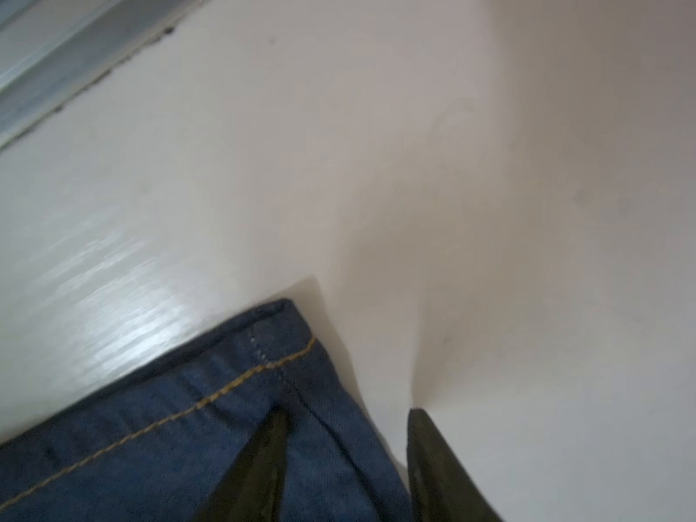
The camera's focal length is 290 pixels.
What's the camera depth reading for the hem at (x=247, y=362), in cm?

8.7cm.

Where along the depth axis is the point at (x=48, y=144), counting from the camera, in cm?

7.2cm.

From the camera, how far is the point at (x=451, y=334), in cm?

9.6cm.

